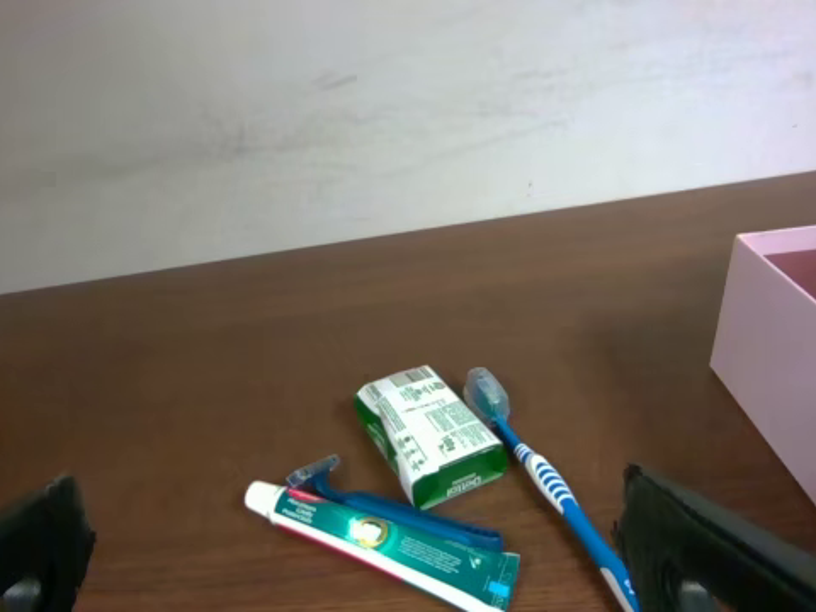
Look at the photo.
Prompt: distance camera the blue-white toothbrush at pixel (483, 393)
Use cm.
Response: about 34.2 cm

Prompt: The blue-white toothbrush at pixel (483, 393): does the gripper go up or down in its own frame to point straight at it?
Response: down

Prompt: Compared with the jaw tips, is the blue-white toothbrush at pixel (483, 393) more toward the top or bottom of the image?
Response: top

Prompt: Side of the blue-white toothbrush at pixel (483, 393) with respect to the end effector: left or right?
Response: right

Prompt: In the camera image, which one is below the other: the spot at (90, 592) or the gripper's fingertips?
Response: the spot at (90, 592)

